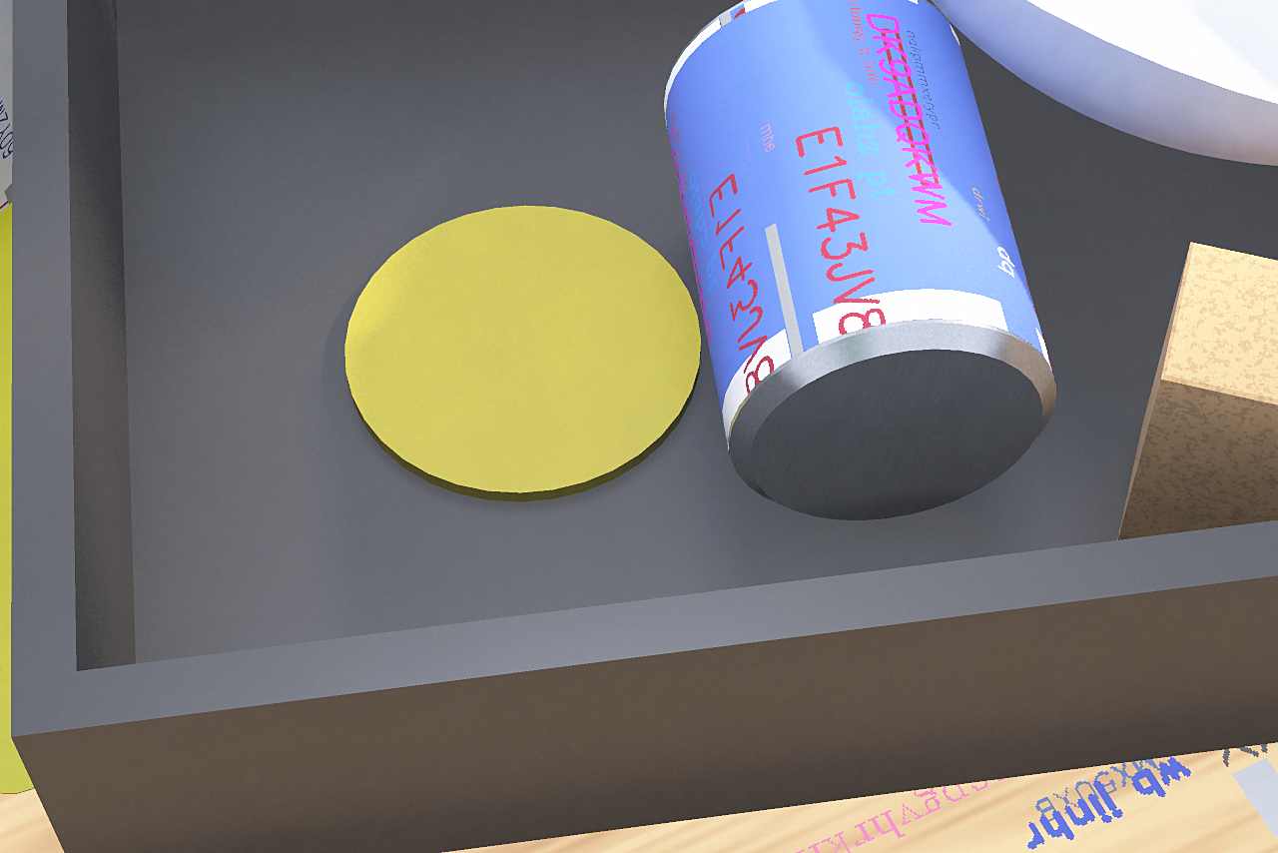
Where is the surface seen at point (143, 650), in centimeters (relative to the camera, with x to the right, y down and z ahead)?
(-11.3, 5.1, 58.1)

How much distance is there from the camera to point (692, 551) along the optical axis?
0.594 metres

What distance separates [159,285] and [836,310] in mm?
190

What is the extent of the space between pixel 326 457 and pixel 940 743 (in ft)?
0.541

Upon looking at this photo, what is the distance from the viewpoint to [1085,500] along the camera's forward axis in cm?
60.0

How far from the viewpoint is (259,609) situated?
0.586 meters

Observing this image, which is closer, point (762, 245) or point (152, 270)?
point (762, 245)

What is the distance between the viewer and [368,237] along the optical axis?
2.127 feet

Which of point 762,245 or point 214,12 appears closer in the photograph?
point 762,245

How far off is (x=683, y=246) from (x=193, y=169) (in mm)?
130

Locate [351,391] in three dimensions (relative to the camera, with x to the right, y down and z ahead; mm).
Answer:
(-69, -9, 616)

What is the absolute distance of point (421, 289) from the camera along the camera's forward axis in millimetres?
634

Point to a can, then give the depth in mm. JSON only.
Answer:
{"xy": [854, 258], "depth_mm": 549}

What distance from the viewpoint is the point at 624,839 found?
55.6 cm

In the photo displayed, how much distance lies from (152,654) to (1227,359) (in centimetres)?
24.8

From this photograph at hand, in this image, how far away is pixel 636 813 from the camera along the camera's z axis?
0.552 meters

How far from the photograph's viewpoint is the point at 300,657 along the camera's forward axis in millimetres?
497
